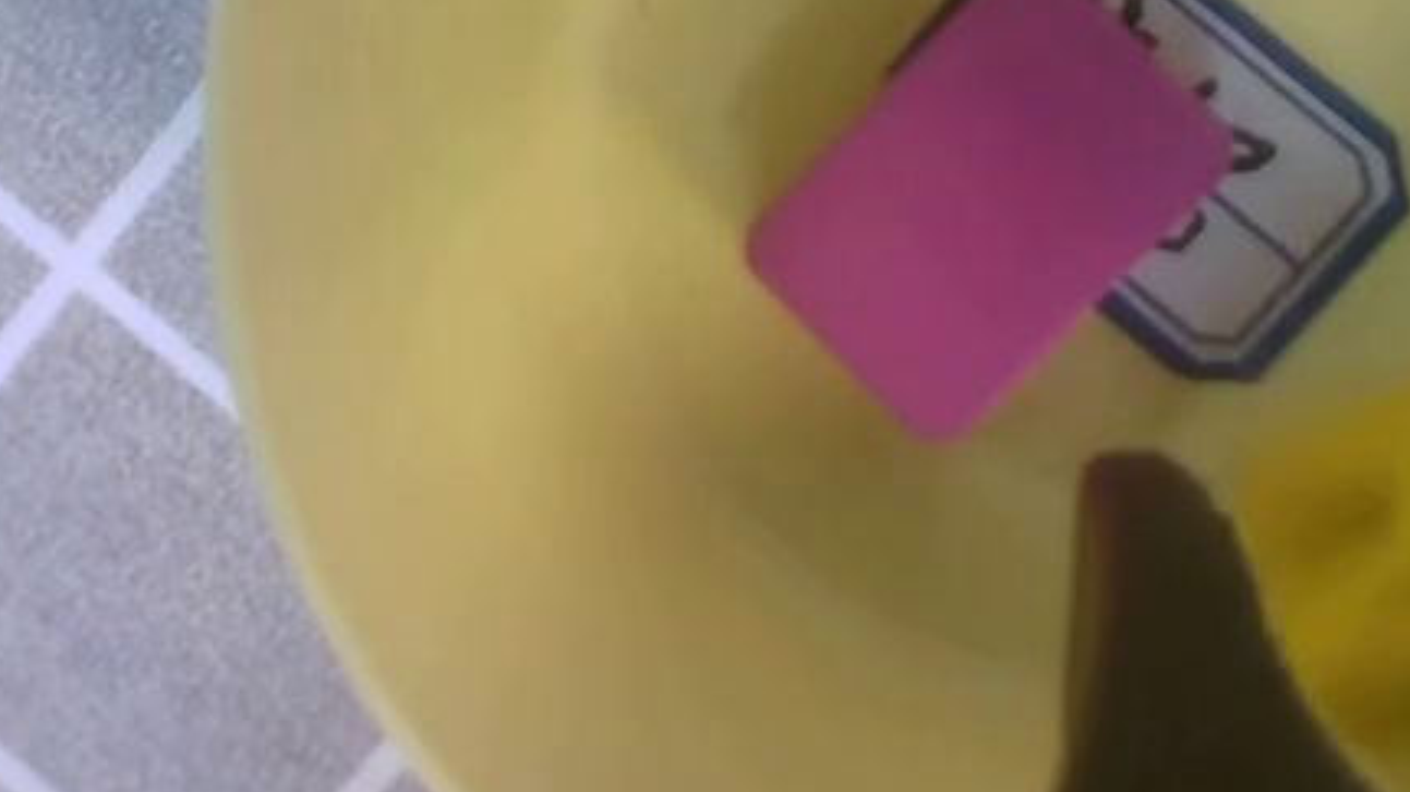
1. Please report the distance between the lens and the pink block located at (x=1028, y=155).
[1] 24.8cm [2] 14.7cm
2
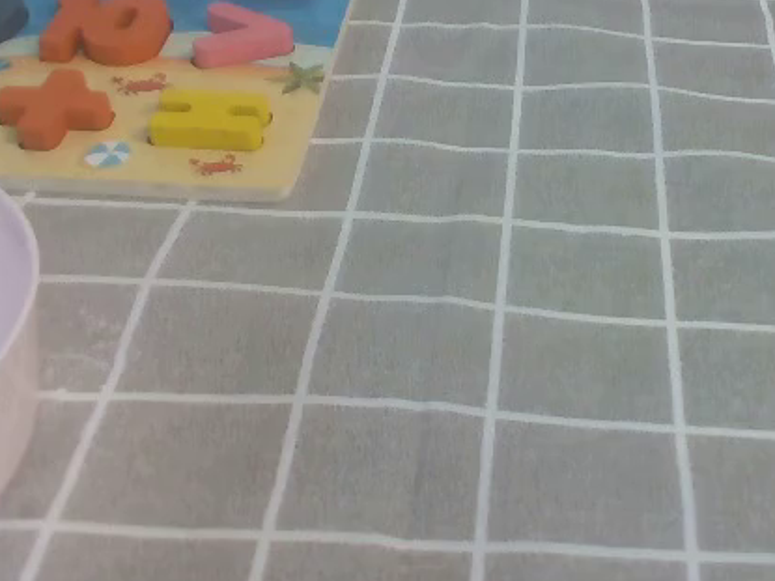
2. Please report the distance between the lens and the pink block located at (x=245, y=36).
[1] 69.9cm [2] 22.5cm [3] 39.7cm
3
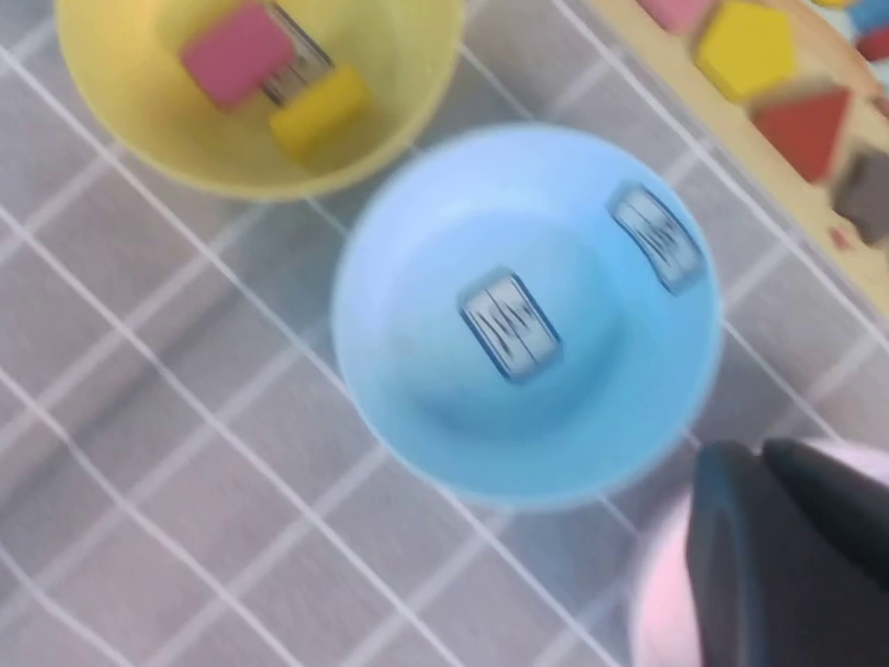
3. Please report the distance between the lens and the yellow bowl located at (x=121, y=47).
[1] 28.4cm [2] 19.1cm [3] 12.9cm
1
